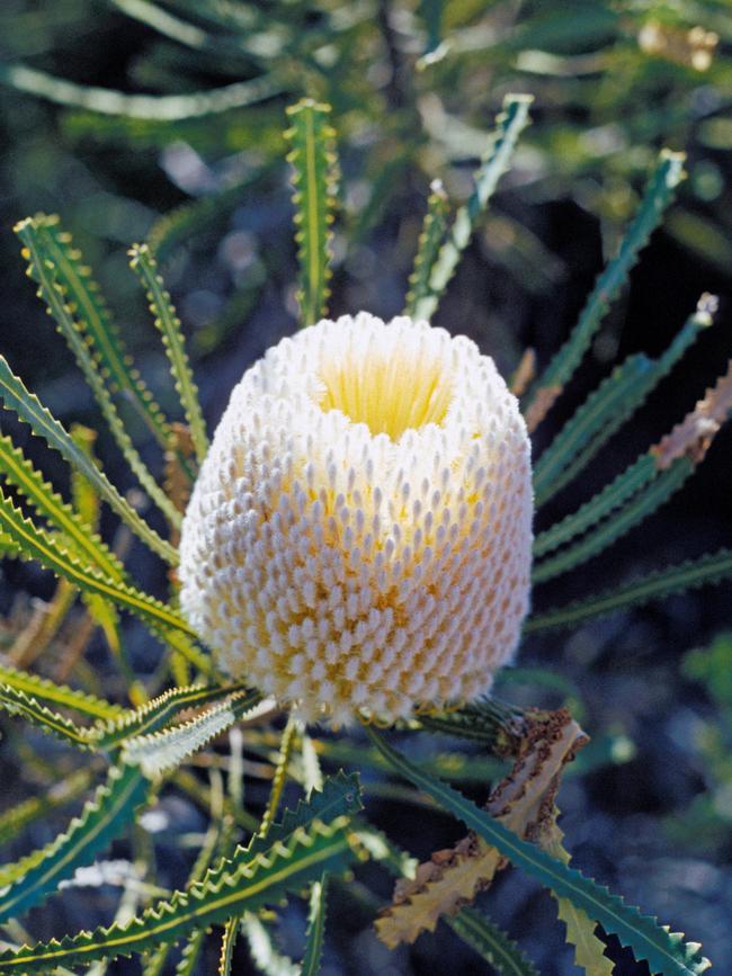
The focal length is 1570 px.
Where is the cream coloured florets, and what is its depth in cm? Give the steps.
Pixel: (363, 522)
Edge pixels: (329, 718), (400, 320)
Size in the image = √((400 − 329)² + (718 − 320)²) = 404 px
Physical size ≈ 9.2 cm
Depth = focal length × physical size / size in the image = 1570 × 9.2 / 404 = 35.8 cm
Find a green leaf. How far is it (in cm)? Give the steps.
Pixel: (80, 350)
Edge pixels: (21, 222), (175, 526)
Size in the image = √((175 − 21)² + (526 − 222)²) = 341 px
Physical size ≈ 8.3 cm
Depth = focal length × physical size / size in the image = 1570 × 8.3 / 341 = 38.2 cm
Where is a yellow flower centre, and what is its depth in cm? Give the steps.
Pixel: (387, 388)
Edge pixels: (322, 384), (452, 393)
Size in the image = √((452 − 322)² + (393 − 384)²) = 130 px
Physical size ≈ 3.0 cm
Depth = focal length × physical size / size in the image = 1570 × 3.0 / 130 = 36.2 cm
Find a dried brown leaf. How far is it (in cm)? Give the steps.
Pixel: (473, 851)
Edge pixels: (390, 946), (577, 725)
Size in the image = √((577 − 390)² + (946 − 725)²) = 289 px
Physical size ≈ 6.5 cm
Depth = focal length × physical size / size in the image = 1570 × 6.5 / 289 = 35.3 cm
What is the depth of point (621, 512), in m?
0.436
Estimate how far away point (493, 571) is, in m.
0.361
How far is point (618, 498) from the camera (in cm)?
42.5
